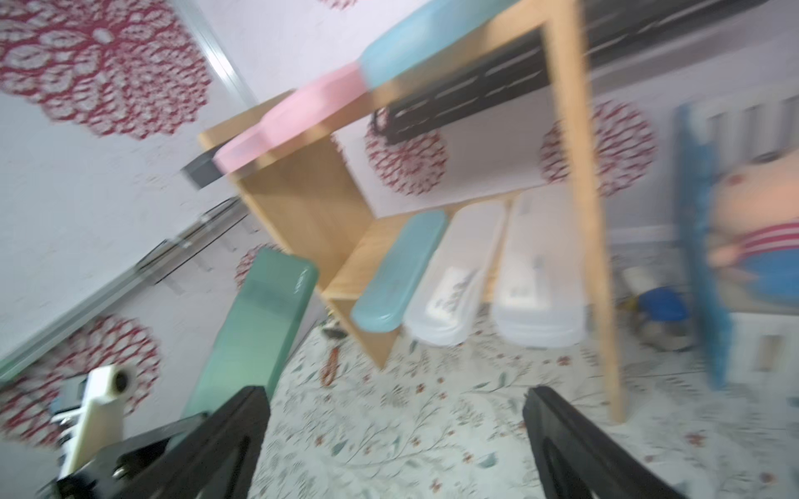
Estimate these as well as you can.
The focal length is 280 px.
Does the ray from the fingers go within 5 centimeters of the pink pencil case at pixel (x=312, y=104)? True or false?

false

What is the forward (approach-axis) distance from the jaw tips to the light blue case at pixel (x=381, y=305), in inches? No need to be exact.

8 inches

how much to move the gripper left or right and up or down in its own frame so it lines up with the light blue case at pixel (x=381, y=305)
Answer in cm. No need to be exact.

left: 2 centimeters and down: 13 centimeters

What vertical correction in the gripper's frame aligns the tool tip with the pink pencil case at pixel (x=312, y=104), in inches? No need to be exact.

up: 3 inches

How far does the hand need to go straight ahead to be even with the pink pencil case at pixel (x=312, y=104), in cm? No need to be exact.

14 centimeters

